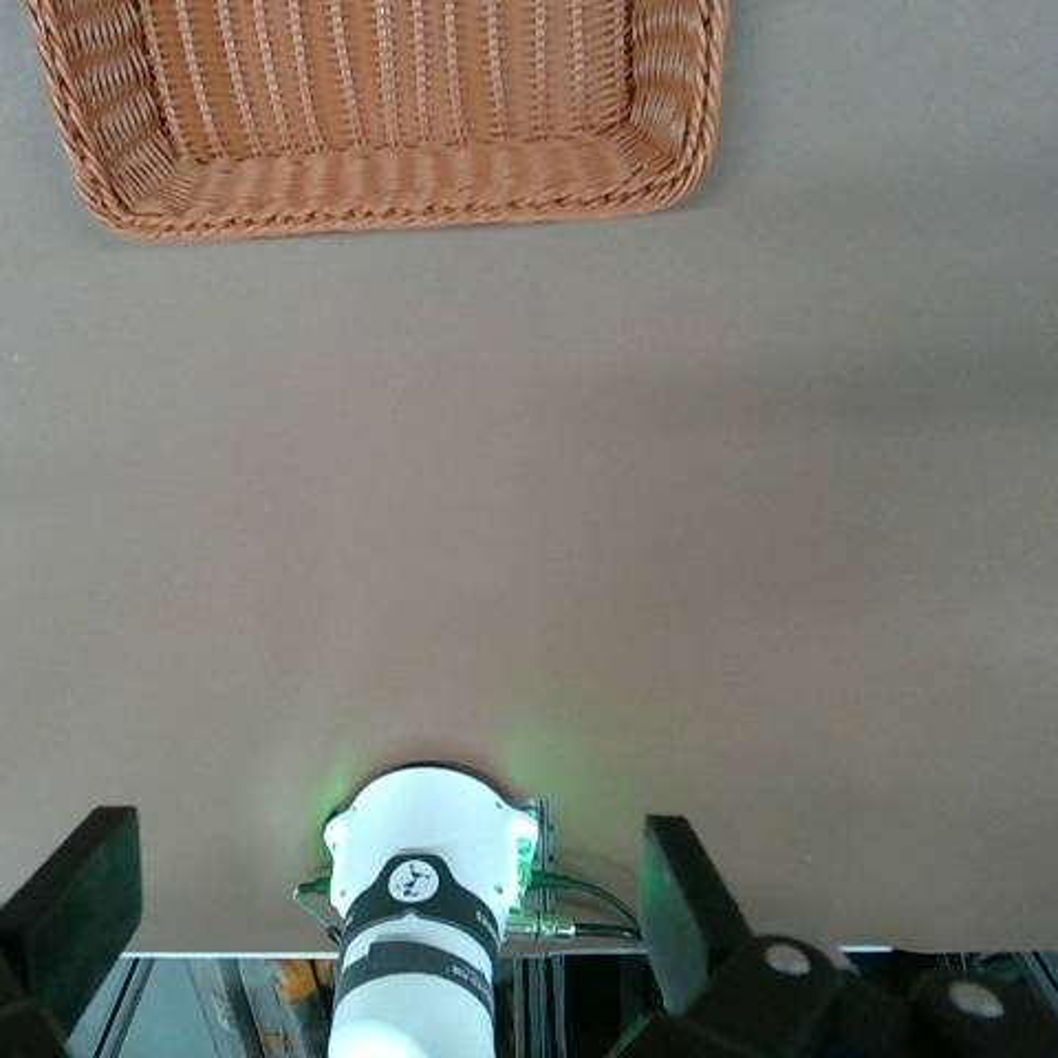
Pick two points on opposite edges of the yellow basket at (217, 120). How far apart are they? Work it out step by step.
Real size ≈ 34.6 cm
Edge pixels: (56, 120), (717, 120)
Size in the image = 717 − 56 = 661 px
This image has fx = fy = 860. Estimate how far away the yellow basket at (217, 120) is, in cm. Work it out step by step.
Depth = focal length × real size / size in the image = 860 × 34.6 / 661 = 45.0 cm
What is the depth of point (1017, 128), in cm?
48.5
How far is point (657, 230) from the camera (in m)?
0.52
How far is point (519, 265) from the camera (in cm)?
53.3
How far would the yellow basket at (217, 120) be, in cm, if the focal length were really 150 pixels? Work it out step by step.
Depth = focal length × real size / size in the image = 150 × 34.6 / 661 = 7.9 cm
